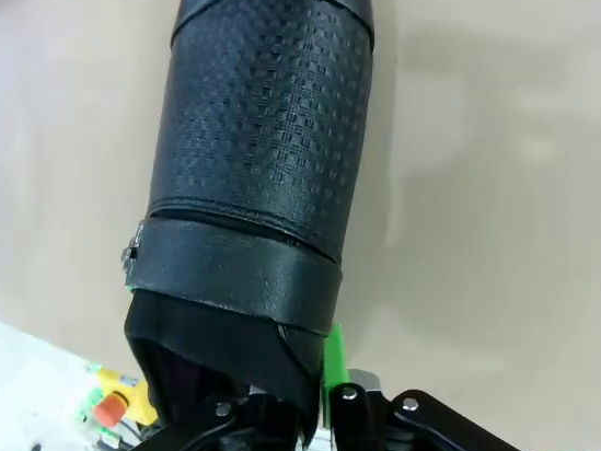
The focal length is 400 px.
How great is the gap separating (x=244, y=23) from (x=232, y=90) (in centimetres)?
2.2

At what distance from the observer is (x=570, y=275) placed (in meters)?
0.17

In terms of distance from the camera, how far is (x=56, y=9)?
205 millimetres

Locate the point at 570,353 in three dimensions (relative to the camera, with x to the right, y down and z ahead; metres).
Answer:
(0.160, 0.074, 0.188)

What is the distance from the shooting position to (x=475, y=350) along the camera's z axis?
0.20 meters

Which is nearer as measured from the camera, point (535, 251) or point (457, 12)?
point (457, 12)

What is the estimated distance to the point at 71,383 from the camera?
1.608ft

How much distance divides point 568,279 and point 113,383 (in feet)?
1.71

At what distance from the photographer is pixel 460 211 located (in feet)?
0.60

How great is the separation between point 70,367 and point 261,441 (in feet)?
1.86

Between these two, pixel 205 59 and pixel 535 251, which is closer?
pixel 205 59

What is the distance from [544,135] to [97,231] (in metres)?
0.28

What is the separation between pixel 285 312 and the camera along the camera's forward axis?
0.328ft

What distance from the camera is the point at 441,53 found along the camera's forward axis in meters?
0.16

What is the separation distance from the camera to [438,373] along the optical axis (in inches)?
8.56

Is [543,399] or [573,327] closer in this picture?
[573,327]

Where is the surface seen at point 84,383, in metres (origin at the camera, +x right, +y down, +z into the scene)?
(-0.326, 0.234, 0.502)
